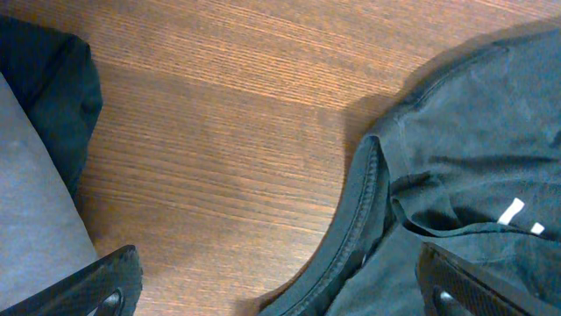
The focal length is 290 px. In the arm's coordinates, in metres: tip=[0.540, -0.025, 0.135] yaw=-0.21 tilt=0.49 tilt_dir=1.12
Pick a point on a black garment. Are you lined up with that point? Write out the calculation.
Black garment: pixel (47, 68)
Spot straight below the gripper: (258, 203)
Gap right in the image ≈ -0.129 m
Gap up in the image ≈ 0.088 m
Image right, in the arm's axes = (cos(yaw), sin(yaw)) = (cos(-0.21), sin(-0.21)) = (0.978, -0.208)
Image up, in the arm's axes = (-sin(yaw), cos(yaw)) = (0.208, 0.978)
Move = gap right · image right + gap up · image up = -0.129 · (0.978, -0.208) + 0.088 · (0.208, 0.978) = (-0.108, 0.113) m
Goal = tip + move = (0.540, -0.025) + (-0.108, 0.113) = (0.432, 0.088) m
Distance to move = √((-0.108)² + 0.113²) = 0.156 m
Lined up (within 0.02 m)? 0.156 ≥ 0.02, so no
